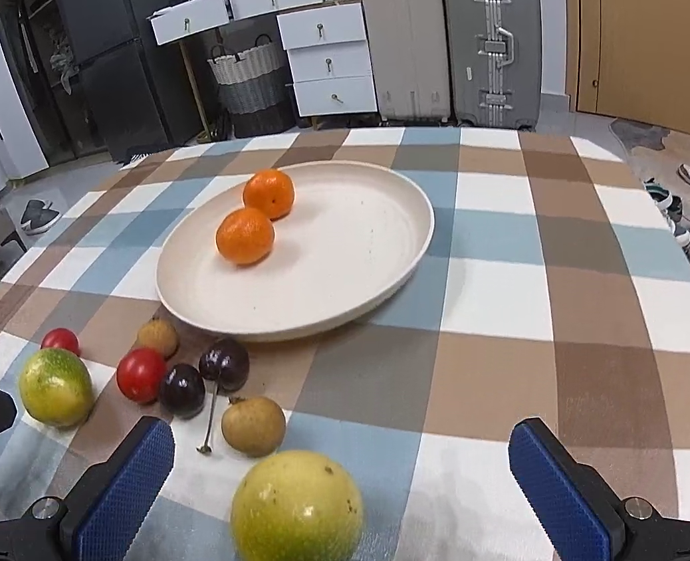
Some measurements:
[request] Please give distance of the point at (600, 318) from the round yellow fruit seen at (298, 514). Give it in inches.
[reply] 7.7
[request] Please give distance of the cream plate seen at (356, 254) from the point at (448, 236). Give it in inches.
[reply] 2.6
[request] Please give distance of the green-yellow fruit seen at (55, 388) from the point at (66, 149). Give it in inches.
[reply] 110.6
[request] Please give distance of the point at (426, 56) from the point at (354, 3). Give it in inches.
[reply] 13.2
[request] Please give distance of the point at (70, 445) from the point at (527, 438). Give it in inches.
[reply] 9.5
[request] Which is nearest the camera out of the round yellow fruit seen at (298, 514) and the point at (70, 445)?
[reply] round yellow fruit seen at (298, 514)
